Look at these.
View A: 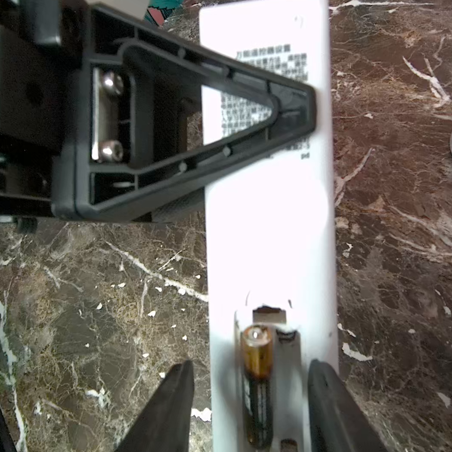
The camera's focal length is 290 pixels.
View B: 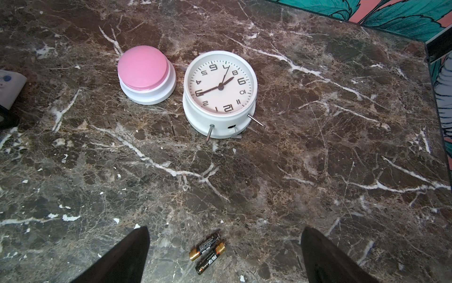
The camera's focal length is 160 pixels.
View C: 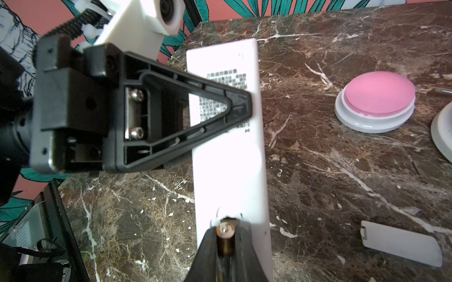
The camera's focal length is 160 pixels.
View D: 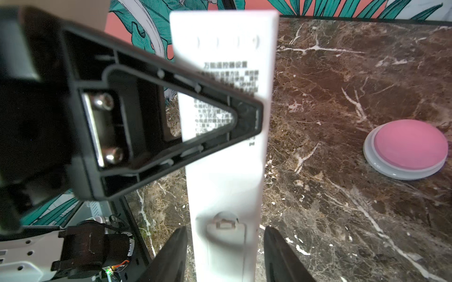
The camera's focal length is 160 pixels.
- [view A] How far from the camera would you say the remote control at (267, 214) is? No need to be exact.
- The remote control at (267, 214) has a depth from the camera of 4 inches.
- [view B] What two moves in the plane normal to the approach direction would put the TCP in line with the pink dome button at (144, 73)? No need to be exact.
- The end effector points straight at the pink dome button at (144, 73) after shifting 4 inches to the left and 3 inches up.
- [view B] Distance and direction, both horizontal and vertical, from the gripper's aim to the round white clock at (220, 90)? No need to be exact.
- For the TCP to aim directly at the round white clock at (220, 90), the required in-plane correction is 0 inches to the left and 2 inches up.
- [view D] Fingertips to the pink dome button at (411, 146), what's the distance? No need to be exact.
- The distance separating the pink dome button at (411, 146) from the fingertips is 12 inches.
